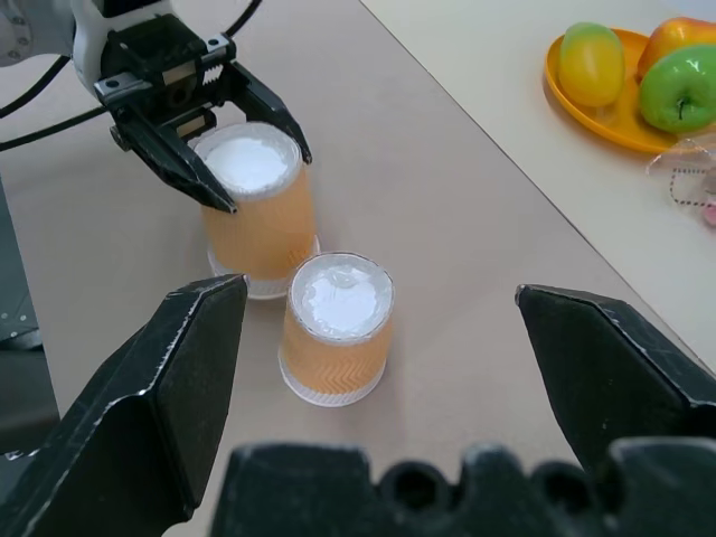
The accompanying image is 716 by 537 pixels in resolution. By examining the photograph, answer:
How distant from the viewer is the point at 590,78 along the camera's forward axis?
420mm

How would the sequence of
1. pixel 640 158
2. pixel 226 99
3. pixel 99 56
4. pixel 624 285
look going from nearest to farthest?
1. pixel 99 56
2. pixel 226 99
3. pixel 624 285
4. pixel 640 158

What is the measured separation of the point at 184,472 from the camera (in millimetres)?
64

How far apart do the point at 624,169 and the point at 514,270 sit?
0.176m

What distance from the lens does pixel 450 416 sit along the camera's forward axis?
27.7cm

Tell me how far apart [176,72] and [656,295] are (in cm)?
36.7

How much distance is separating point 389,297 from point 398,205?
15.7 centimetres

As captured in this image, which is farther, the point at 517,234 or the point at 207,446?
the point at 517,234

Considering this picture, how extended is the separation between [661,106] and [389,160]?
0.263 meters

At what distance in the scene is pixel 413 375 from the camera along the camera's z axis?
0.288 m

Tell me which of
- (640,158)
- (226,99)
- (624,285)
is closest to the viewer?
(226,99)

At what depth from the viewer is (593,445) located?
0.244 ft

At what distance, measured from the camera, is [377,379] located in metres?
0.279

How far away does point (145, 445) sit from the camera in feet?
0.199

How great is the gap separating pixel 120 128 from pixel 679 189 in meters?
0.451

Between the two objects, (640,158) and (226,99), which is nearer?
(226,99)

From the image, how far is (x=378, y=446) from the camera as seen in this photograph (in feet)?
0.861

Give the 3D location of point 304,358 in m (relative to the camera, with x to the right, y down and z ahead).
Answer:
(-0.025, 0.047, 0.229)

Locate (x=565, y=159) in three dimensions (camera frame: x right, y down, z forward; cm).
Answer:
(19.8, -10.1, 41.3)

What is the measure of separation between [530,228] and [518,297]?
0.284 metres

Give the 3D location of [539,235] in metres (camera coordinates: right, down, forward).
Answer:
(0.152, -0.026, 0.363)

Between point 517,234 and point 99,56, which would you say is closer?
point 99,56

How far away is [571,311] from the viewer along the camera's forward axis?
0.264ft
